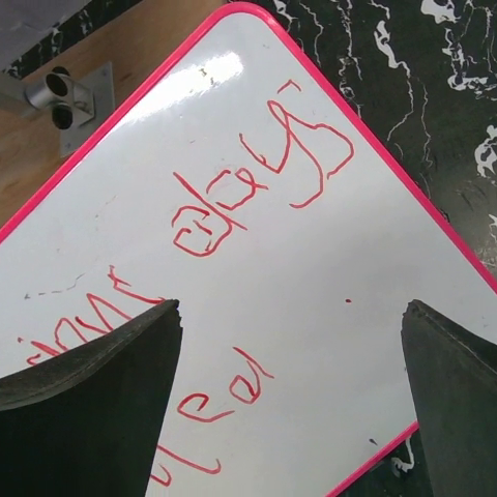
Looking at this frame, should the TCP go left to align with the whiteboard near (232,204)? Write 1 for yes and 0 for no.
1
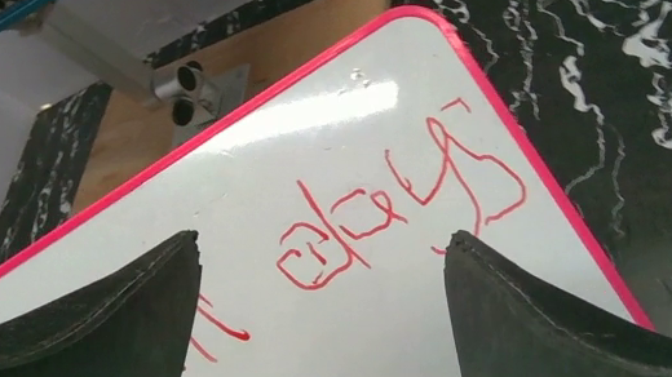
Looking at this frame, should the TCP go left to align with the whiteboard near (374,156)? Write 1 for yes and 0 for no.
0
